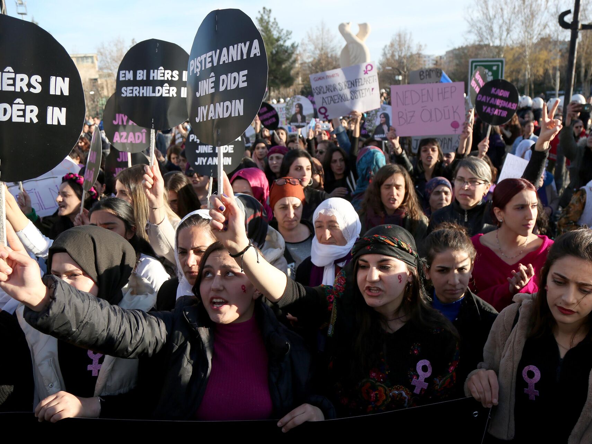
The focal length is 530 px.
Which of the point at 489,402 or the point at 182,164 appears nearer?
the point at 489,402

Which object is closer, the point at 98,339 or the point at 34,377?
the point at 98,339

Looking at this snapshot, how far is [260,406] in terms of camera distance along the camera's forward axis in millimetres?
2071

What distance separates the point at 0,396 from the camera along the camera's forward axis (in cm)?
223

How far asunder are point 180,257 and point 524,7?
125ft

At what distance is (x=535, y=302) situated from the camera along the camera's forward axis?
2.24m

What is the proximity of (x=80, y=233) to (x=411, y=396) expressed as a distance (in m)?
1.58

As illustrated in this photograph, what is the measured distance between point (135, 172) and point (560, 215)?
13.6ft

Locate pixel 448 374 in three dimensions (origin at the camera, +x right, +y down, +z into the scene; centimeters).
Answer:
(63, 63, 218)

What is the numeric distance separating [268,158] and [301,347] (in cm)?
592

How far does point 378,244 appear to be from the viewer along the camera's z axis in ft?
7.56

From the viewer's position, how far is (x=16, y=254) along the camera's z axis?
1723mm

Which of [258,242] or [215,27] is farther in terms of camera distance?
[258,242]

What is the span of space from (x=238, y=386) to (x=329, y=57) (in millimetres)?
55041

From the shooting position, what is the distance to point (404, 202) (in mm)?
4597

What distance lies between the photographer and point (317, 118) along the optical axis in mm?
17066

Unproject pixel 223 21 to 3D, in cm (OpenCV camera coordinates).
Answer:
(-34, -93, 250)

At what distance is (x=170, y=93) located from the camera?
4408 millimetres

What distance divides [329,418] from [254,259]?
0.68m

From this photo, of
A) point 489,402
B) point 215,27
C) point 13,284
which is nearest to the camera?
point 13,284

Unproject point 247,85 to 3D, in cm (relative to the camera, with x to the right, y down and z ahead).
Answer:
(-22, -61, 237)

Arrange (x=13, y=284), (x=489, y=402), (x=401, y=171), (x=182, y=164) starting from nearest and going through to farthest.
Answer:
1. (x=13, y=284)
2. (x=489, y=402)
3. (x=401, y=171)
4. (x=182, y=164)

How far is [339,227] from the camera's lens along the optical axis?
3536mm
